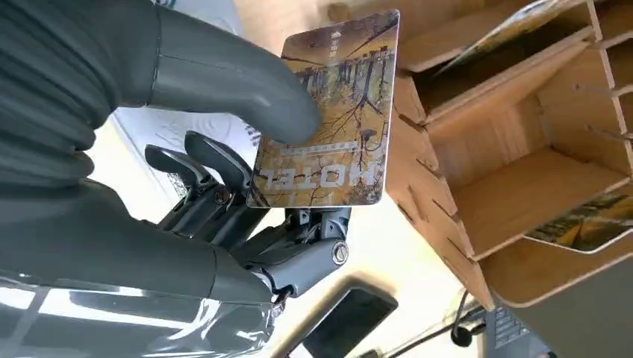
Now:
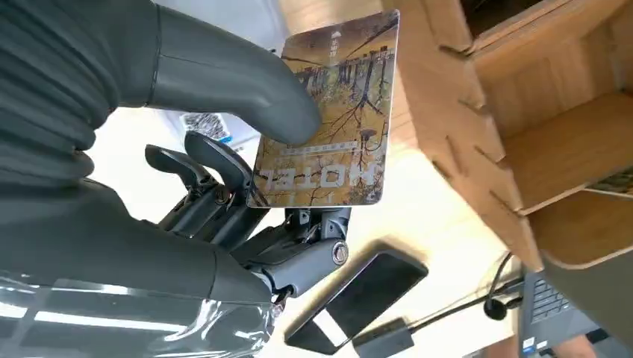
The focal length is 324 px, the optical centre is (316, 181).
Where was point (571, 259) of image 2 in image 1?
[516, 299]
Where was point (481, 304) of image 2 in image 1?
[447, 332]
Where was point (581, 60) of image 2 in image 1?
[517, 121]
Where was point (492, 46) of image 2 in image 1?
[442, 119]
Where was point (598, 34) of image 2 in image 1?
[528, 101]
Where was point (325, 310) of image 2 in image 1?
[301, 345]
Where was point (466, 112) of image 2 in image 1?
[423, 170]
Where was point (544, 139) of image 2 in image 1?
[491, 189]
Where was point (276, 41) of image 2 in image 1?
hidden
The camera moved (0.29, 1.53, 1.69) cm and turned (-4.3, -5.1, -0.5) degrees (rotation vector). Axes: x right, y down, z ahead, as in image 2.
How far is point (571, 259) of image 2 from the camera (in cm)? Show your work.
Match in image 1: (516, 299)
Lens distortion: small
With the camera's turn undone = (516, 299) rotated by (4.3, 5.1, 0.5) degrees = (551, 280)
Parallax in y = 280 − 259 = 21 px
Pixels from centre = 280 − 181 = 99 px
Depth = (focal length × move down − pixels from centre × move ahead) / parallax = (324 × 1.53 − 99 × 1.69) / 21 = (495.72 − 167.31) / 21 = 328.41 / 21 = 15.6 cm
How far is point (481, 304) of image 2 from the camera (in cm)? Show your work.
Match in image 1: (447, 332)
Lens distortion: small
With the camera's turn undone = (447, 332) rotated by (4.3, 5.1, 0.5) degrees = (476, 310)
Parallax in y = 310 − 304 = 6 px, too small to triangulate
Depth by eye ≈ 40.4 cm
